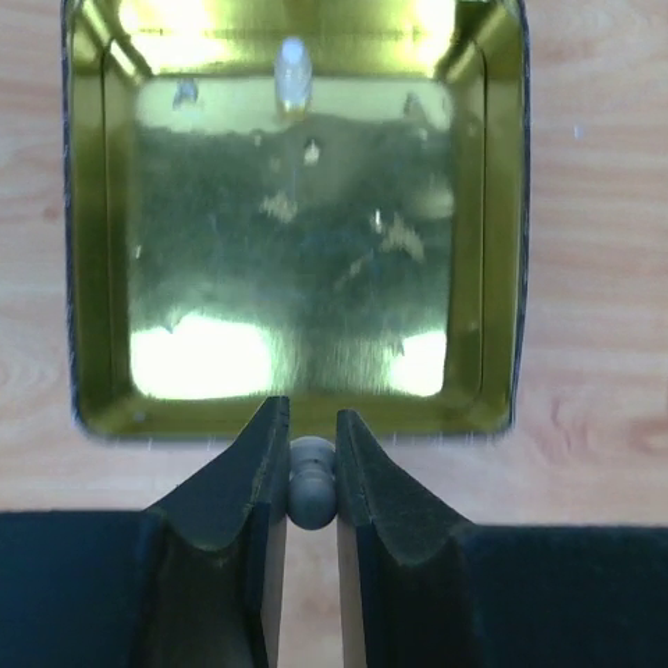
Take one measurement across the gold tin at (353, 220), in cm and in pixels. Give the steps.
Actual span ≈ 17.3 cm
Edge pixels: (67, 220), (528, 220)
Apparent span = 528 − 67 = 461 px
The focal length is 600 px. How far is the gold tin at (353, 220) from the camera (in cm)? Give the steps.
Depth = focal length × actual span ÷ apparent span = 600 × 17.3 ÷ 461 = 22.5 cm
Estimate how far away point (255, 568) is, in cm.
6.9
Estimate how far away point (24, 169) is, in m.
0.266
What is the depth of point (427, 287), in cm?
27.4
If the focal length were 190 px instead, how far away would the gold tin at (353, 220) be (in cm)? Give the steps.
Depth = focal length × actual span ÷ apparent span = 190 × 17.3 ÷ 461 = 7.1 cm
